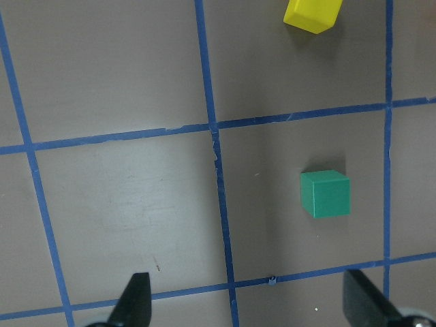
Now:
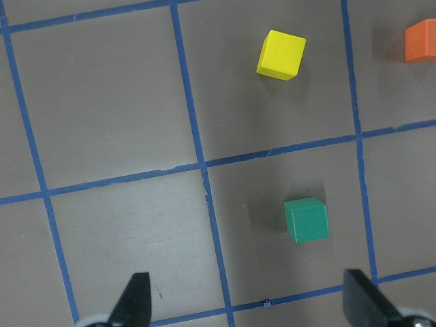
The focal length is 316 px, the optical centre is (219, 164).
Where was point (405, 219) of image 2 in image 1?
[426, 198]
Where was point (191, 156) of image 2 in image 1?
[201, 115]
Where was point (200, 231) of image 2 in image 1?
[206, 200]
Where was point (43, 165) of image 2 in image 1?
[28, 114]
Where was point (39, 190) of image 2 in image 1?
[22, 143]
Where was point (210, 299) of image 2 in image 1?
[211, 273]
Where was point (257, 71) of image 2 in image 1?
[285, 20]
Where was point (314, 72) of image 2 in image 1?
[348, 27]
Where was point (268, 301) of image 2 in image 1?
[274, 278]
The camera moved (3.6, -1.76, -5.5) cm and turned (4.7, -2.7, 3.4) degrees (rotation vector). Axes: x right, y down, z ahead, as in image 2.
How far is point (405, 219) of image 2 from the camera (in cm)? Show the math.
Same point in image 1: (426, 198)
Lens distortion: small
With the camera's turn undone = (426, 198) rotated by (-4.7, 2.7, -3.4) degrees = (453, 213)
Disparity in x = 453 − 405 = 48 px
Pixels from centre = 453 − 219 = 234 px
Depth = (focal length × move right − pixels from centre × move ahead) ÷ disparity = (316 × 3.6 − 234 × (-5.5)) ÷ 48 = (1137.6 − (-1287)) ÷ 48 = 2424.6 ÷ 48 = 50.5 cm
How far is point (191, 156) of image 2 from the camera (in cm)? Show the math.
Same point in image 1: (201, 115)
Lens distortion: small
With the camera's turn undone = (201, 115) rotated by (-4.7, 2.7, -3.4) degrees = (214, 142)
Disparity in x = 214 − 191 = 23 px
Pixels from centre = 214 − 219 = -5 px
Depth = (focal length × move right − pixels from centre × move ahead) ÷ disparity = (316 × 3.6 − (-5) × (-5.5)) ÷ 23 = (1137.6 − 27.5) ÷ 23 = 1110.1 ÷ 23 = 48.3 cm
